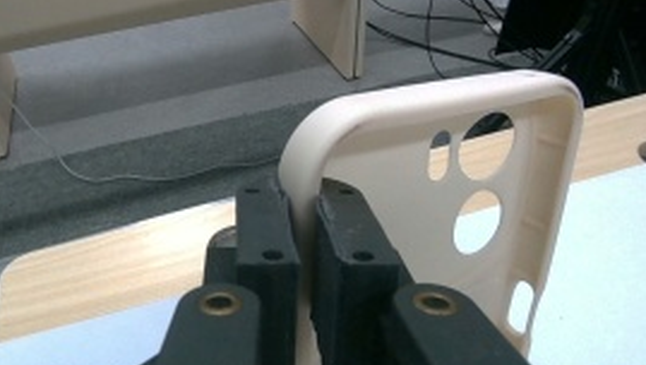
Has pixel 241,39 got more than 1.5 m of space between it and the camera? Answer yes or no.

yes

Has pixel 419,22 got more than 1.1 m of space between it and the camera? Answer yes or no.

yes

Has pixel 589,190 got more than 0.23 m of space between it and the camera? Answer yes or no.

yes

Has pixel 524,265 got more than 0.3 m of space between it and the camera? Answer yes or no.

no

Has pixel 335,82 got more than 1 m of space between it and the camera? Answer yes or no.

yes

